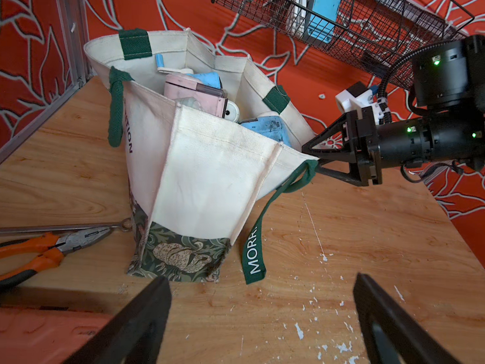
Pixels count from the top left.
[request] Relative to where the hand is now, is the metal rod at x=61, y=228 left or right? Answer in JSON.
[reply] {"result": "left"}
[request] How deep is the metal rod at x=61, y=228 relative to the fingertips, in the gripper's pointing direction? (Unit: inches) Roughly is fine. Answer in JSON.
[reply] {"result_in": 7}
